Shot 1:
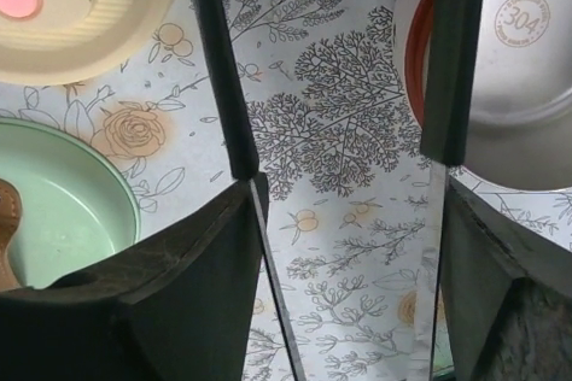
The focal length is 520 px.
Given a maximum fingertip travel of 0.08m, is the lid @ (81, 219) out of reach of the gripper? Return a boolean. True
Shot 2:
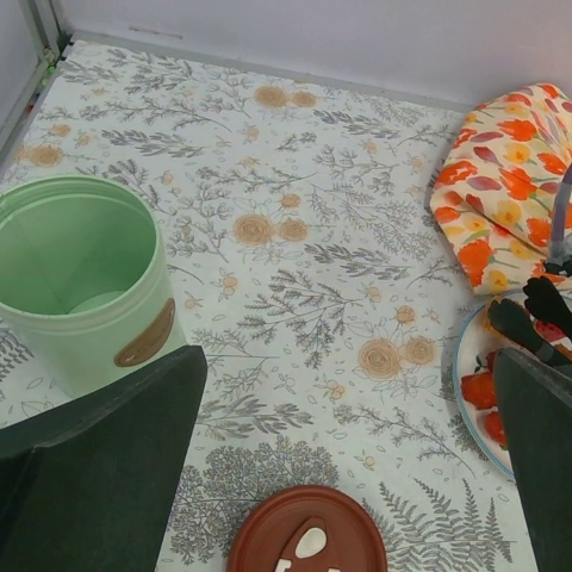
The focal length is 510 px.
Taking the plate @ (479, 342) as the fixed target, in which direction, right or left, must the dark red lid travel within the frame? Right
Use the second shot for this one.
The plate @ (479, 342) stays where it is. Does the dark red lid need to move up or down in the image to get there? Up
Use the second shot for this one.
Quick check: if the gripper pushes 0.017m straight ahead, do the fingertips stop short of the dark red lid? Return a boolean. True
